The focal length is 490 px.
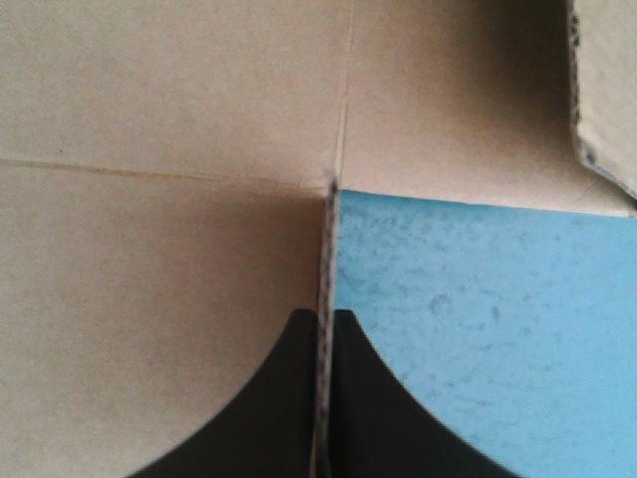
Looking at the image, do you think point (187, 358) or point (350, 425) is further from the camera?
point (187, 358)

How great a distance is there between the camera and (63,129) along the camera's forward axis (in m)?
0.16

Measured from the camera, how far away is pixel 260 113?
173 millimetres

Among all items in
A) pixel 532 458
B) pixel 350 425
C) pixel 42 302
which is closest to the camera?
pixel 350 425

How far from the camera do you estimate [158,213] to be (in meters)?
0.17

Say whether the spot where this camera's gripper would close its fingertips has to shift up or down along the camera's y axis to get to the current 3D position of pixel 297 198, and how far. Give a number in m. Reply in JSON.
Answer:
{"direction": "up", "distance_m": 0.038}

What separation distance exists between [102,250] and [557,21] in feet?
0.62

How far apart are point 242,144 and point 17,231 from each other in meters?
0.08

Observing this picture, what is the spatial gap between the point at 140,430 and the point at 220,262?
62 millimetres

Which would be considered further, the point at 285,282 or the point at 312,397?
the point at 285,282

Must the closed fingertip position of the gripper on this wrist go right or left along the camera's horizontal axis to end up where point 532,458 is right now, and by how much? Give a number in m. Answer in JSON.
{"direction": "right", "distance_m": 0.085}

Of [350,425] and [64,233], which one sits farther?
[64,233]

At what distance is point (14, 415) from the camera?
0.16 m

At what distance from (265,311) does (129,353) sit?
47mm

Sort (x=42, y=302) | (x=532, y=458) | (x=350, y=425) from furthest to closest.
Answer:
(x=532, y=458), (x=42, y=302), (x=350, y=425)

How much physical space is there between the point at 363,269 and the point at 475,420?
7.6 cm

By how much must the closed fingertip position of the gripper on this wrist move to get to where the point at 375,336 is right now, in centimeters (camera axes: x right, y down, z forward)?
(2.0, 1.3, 6.1)

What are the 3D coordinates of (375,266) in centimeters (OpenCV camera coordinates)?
(2.2, 1.9, 18.2)

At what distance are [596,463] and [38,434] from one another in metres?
0.21

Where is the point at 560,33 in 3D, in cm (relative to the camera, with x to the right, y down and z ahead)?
(9.5, -7.1, 19.4)

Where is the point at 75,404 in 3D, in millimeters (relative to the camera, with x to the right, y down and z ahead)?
(-80, 62, 164)

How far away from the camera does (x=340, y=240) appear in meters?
0.18

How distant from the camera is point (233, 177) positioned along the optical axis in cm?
17.2

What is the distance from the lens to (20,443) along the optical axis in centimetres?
16.1

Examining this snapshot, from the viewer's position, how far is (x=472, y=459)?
64 mm

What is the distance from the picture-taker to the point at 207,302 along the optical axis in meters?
0.17

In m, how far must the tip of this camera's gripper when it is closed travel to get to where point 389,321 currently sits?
0.07
